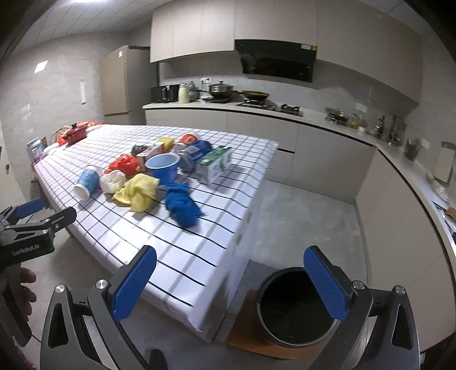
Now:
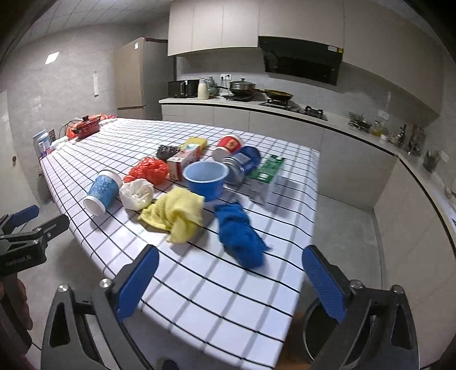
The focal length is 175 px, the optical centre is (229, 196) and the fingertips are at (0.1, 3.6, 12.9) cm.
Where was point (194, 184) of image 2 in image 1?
[152, 170]
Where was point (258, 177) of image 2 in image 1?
[200, 162]
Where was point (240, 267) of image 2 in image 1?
[178, 227]
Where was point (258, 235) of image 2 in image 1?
[196, 205]
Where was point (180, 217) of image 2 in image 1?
[138, 192]
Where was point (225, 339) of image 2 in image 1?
[157, 277]
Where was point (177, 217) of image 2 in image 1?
[136, 192]
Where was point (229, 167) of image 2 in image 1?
[181, 156]
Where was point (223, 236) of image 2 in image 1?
[167, 205]
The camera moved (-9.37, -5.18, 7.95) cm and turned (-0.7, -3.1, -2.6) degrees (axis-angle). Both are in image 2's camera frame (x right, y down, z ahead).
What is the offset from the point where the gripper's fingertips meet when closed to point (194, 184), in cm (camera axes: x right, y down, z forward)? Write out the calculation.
In image 1: (152, 170)
Lens distortion: too large to triangulate
Depth by eye ≈ 30.8 cm
Right of the camera = (x − centre x) × depth ÷ focal length = (194 − 229) × 30.8 ÷ 175 = -6.2 cm
Down from the camera = (y − centre y) × depth ÷ focal length = (184 − 196) × 30.8 ÷ 175 = -2.1 cm
From the fingertips = (right, down, depth) − fingertips = (-6.2, -2.1, 30.8) − (0.1, 3.6, 12.9) = (-6.3, -5.7, 17.9) cm
Would closing now pinch that exact spot? no
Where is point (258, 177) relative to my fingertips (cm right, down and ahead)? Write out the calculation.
In image 1: (200, 162)
Lens distortion: small
Corrected for the turn = (200, 162) rotated by (0.7, 3.1, 2.6) degrees = (211, 159)
Disparity in x = 211 − 258 = -47 px
Pixels from centre = 211 − 229 = -18 px
Depth = (focal length × move right − pixels from centre × move ahead) ÷ disparity = (175 × (-9.37) − (-18) × 7.95) ÷ (-47) = (-1639.75 − (-143.1)) ÷ (-47) = -1496.65 ÷ (-47) = 31.8 cm
Right of the camera ≈ 5.2 cm
Down from the camera ≈ -3.6 cm
From the fingertips = (right, down, depth) − fingertips = (5.2, -3.6, 31.8) − (0.1, 3.6, 12.9) = (5.1, -7.2, 18.9) cm
Would closing now pinch that exact spot? no
